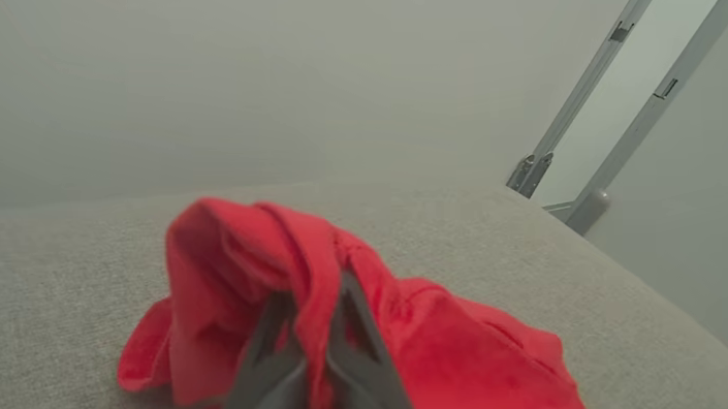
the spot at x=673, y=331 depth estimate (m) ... 0.44
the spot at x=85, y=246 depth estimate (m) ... 0.27
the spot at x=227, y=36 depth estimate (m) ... 0.55
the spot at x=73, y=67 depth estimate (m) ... 0.47
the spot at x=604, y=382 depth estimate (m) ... 0.35
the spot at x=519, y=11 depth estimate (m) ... 0.81
